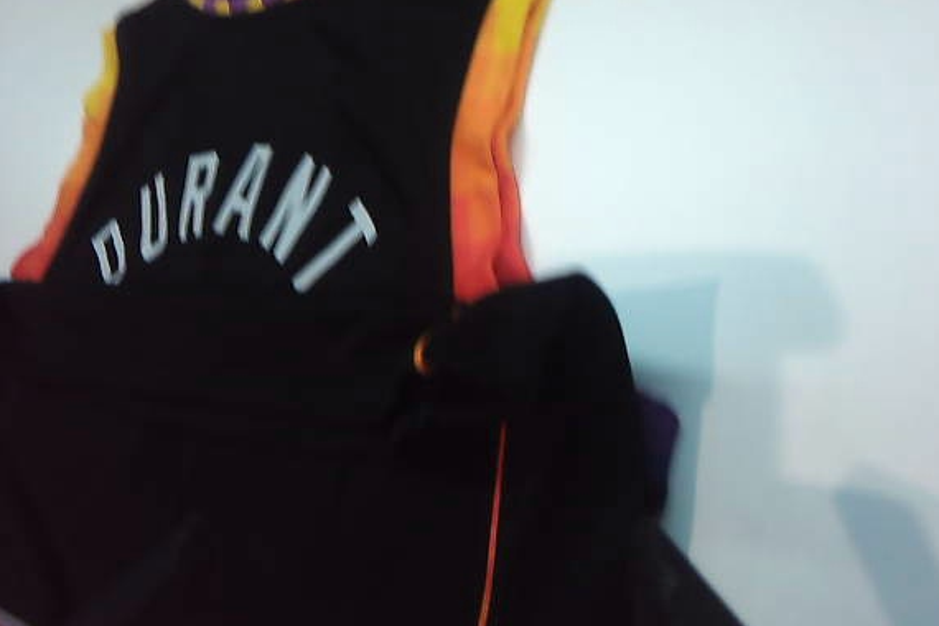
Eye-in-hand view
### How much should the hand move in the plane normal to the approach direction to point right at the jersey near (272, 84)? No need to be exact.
Left by 10 cm, down by 3 cm

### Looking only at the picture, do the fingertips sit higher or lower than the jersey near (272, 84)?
Lower

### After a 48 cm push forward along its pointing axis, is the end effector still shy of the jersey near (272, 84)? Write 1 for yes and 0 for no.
0

